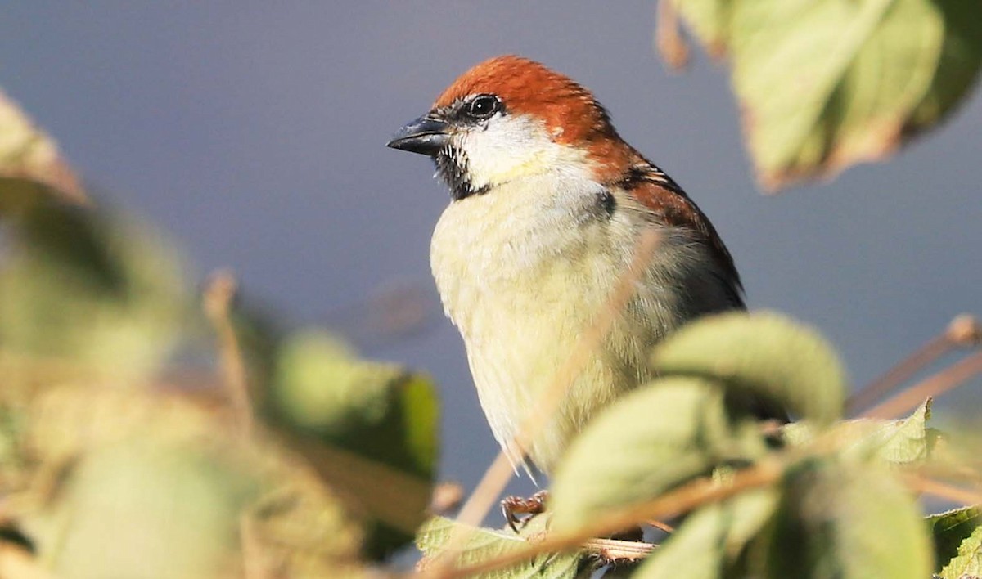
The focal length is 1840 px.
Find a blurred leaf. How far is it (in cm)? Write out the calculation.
Pixel: (362, 430)
Endpoints: (301, 334), (421, 522)
Span in the image = √((421 - 301)² + (522 - 334)²) = 223 px
Actual span ≈ 4.4 cm
Distance = focal length · actual span / span in the image = 1840 · 4.4 / 223 = 36.3 cm
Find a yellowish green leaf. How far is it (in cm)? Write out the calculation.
Pixel: (759, 361)
Endpoints: (668, 338), (844, 387)
Span in the image = √((844 - 668)² + (387 - 338)²) = 183 px
Actual span ≈ 3.7 cm
Distance = focal length · actual span / span in the image = 1840 · 3.7 / 183 = 37.2 cm
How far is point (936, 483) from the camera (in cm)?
37.2
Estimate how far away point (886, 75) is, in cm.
37.5
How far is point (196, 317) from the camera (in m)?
0.350
